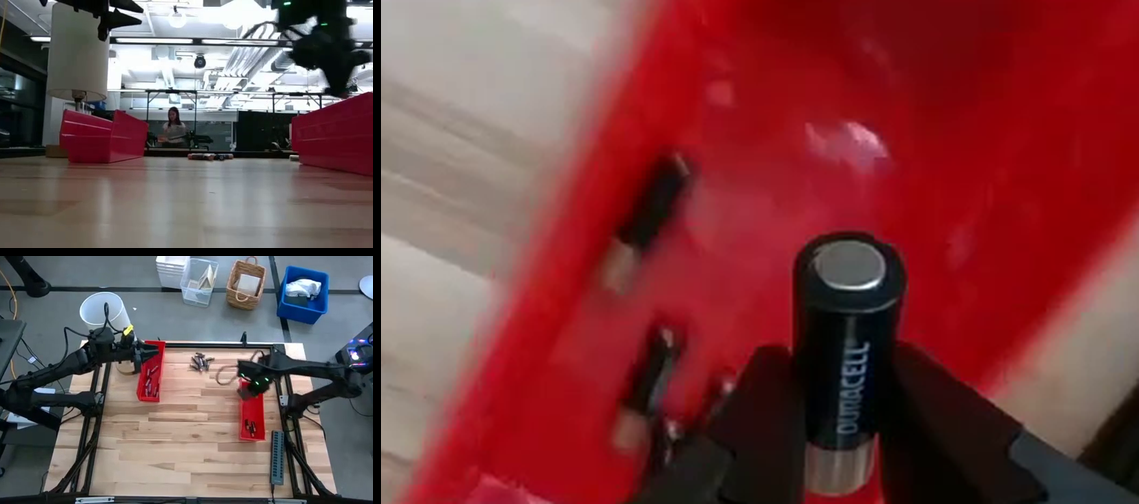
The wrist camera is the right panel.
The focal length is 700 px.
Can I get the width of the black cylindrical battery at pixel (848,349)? around 0.5 in
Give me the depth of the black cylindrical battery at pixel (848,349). around 3.3 in
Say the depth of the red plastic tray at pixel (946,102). around 8.7 in
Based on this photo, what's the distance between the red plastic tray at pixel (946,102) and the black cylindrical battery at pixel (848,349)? around 6.1 in
